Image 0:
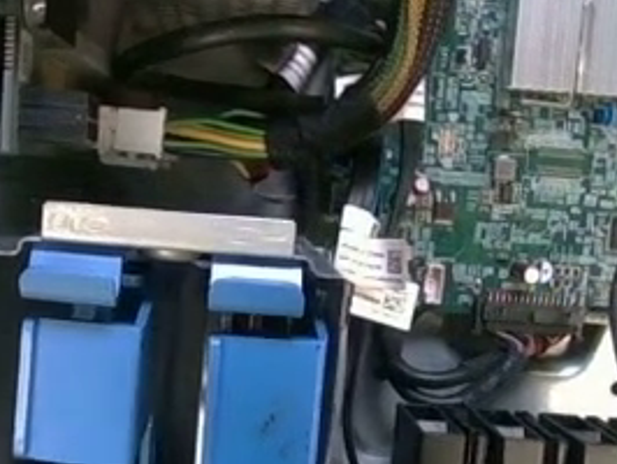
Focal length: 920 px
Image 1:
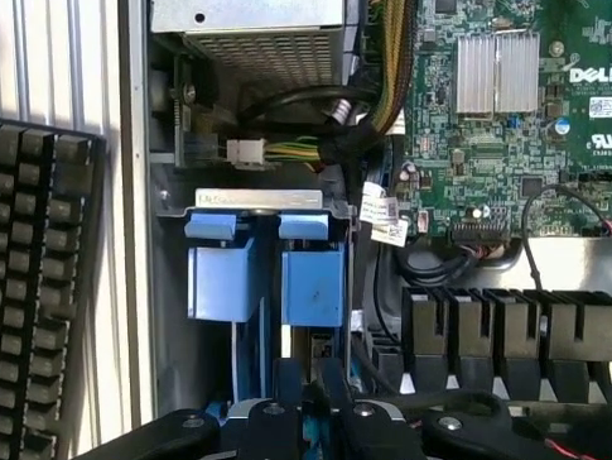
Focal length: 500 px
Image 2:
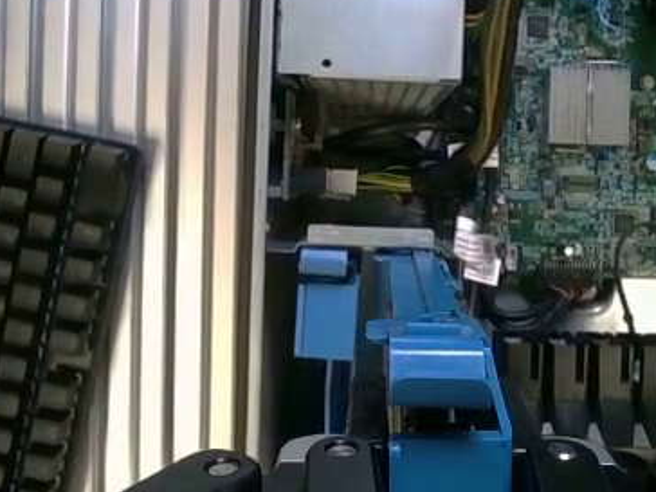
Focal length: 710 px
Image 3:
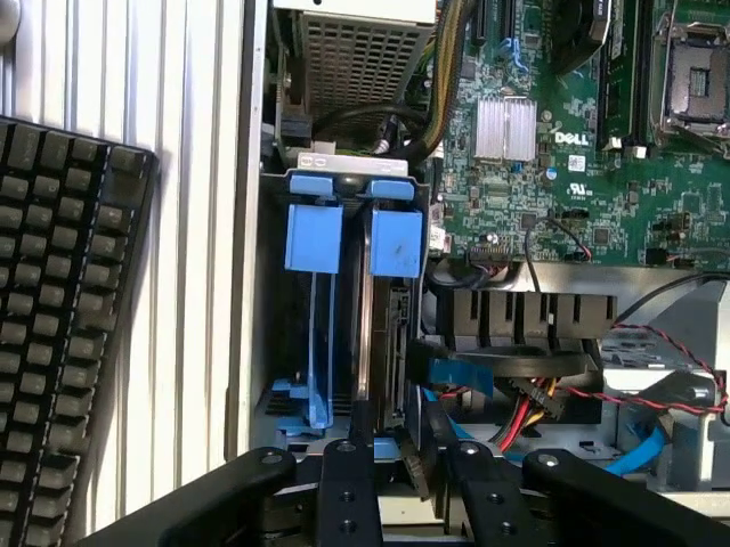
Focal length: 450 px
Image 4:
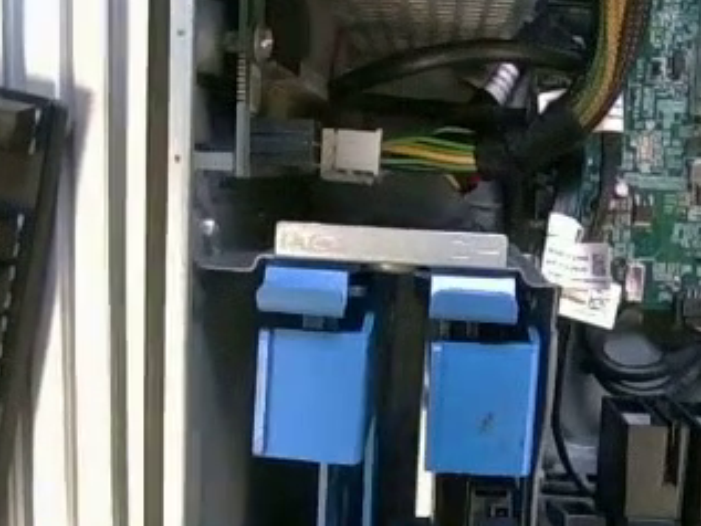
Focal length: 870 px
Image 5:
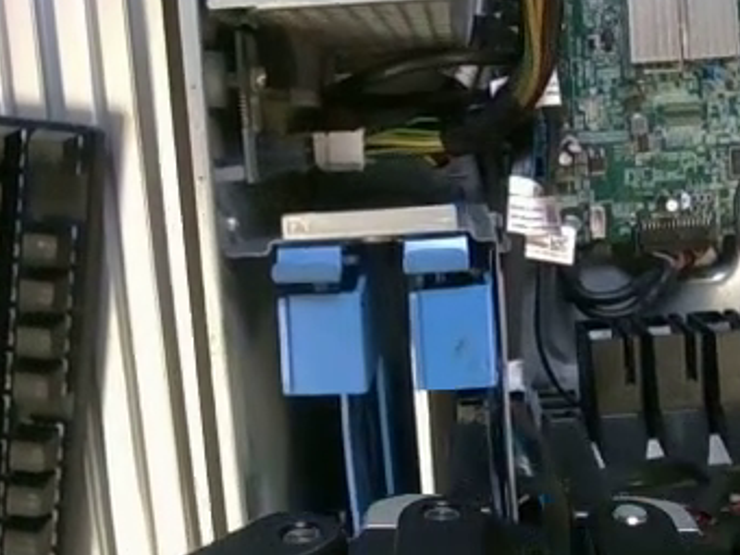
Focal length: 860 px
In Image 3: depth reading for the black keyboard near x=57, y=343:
293 mm
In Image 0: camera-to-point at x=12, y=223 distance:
169 mm
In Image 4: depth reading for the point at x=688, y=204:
294 mm
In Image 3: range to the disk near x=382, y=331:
191 mm
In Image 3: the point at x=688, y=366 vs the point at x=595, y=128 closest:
the point at x=688, y=366
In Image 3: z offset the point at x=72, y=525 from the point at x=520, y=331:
55 mm
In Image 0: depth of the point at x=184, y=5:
243 mm
